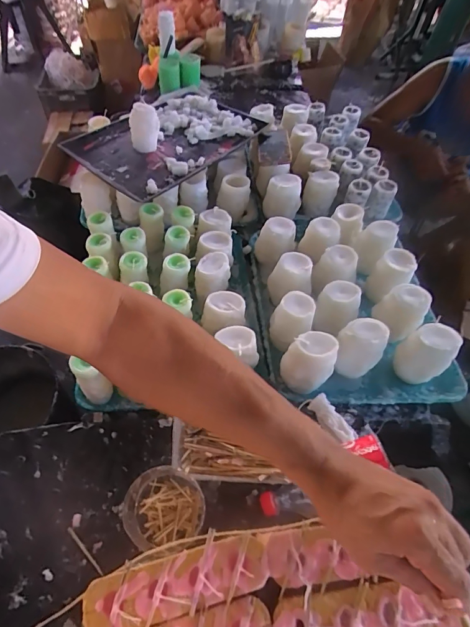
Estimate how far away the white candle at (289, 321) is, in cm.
70.7
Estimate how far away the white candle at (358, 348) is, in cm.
67.6
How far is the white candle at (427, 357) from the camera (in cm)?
67.0
